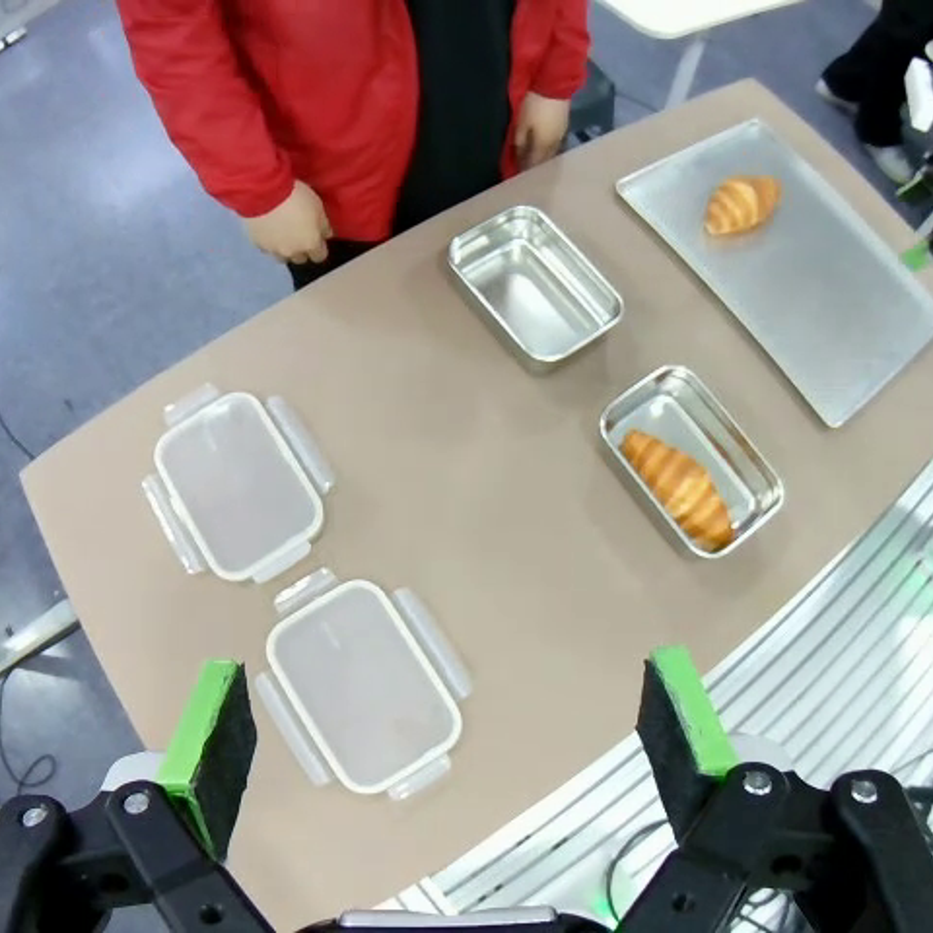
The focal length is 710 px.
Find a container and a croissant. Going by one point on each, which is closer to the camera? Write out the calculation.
Container: pixel (535, 290), depth ≈ 78.4 cm
Croissant: pixel (677, 481), depth ≈ 67.1 cm
Compare the depths: 67.1 < 78.4
Answer: croissant
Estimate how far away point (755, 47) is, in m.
2.203
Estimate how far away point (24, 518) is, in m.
1.612
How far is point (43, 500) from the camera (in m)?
0.702
